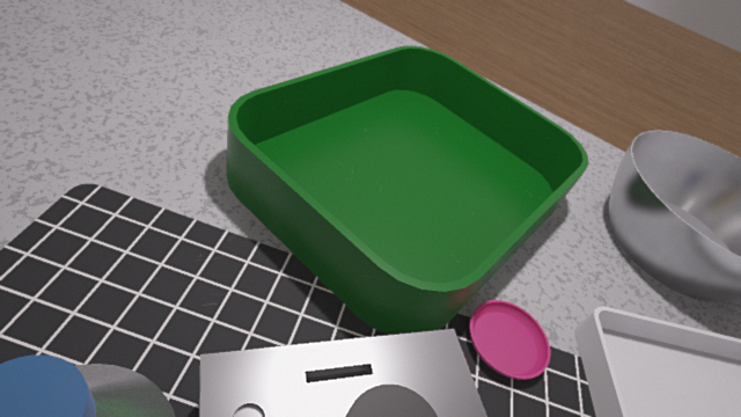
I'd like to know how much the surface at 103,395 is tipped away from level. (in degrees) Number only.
56
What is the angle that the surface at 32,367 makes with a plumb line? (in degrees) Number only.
90
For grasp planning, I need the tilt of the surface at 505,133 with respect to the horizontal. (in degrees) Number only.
90
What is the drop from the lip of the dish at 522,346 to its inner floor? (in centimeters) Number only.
0.8
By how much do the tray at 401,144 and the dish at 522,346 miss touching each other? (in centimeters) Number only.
0.9
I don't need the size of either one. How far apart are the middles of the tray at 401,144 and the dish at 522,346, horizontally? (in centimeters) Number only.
18.6
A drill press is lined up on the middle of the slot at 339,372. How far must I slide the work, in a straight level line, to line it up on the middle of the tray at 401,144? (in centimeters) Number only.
24.9
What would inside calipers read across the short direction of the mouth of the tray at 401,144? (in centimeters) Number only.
24.0
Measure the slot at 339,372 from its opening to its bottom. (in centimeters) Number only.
1.0
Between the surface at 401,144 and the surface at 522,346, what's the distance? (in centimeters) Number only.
24.6
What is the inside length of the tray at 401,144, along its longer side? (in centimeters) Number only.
29.9
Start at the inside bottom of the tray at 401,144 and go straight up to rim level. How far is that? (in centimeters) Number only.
5.8
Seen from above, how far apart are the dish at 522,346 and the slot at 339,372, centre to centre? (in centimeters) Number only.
15.7
